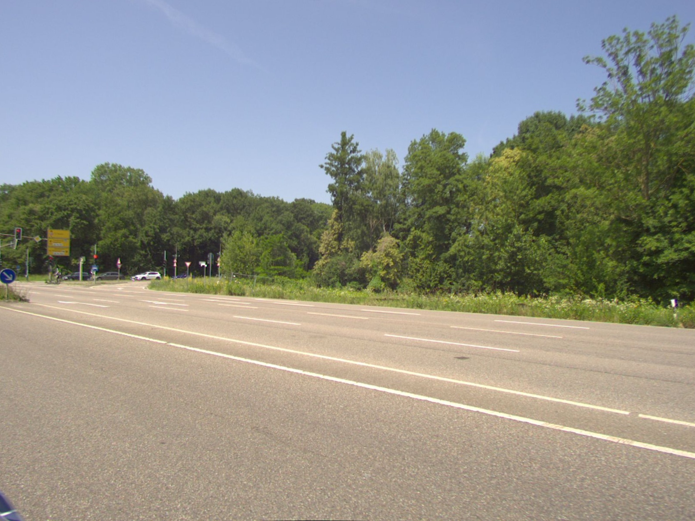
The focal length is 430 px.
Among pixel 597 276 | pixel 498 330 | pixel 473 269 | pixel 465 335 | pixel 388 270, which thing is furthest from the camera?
pixel 388 270

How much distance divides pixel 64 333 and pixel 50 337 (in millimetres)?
589

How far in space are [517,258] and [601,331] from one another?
31.6 m

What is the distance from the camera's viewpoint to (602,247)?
27422mm

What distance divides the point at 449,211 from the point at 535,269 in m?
11.1

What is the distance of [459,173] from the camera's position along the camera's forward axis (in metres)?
53.6

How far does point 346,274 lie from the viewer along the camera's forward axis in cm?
5363

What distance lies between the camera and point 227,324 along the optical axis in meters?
12.1

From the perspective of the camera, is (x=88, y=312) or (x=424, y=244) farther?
(x=424, y=244)

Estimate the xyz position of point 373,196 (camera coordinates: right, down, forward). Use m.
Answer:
(4.09, -9.91, 69.40)

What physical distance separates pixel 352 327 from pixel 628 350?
6.42 meters

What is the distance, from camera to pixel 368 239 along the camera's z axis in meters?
70.6

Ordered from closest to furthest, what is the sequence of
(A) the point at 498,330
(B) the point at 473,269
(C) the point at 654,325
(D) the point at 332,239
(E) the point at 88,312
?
(A) the point at 498,330, (E) the point at 88,312, (C) the point at 654,325, (B) the point at 473,269, (D) the point at 332,239

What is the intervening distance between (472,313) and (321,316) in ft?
25.4

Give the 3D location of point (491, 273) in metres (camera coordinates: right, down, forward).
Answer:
(15.79, 1.40, 48.82)

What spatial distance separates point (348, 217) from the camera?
6136cm

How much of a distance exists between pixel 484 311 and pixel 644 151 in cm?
1408

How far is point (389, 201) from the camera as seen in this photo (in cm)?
7072

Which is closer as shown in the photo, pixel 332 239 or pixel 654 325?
pixel 654 325

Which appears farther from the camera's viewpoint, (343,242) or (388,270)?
(343,242)

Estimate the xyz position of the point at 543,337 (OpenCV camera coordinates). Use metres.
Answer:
(4.95, 1.90, 11.36)

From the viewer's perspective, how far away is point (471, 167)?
4735 centimetres

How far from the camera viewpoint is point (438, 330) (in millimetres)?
12255
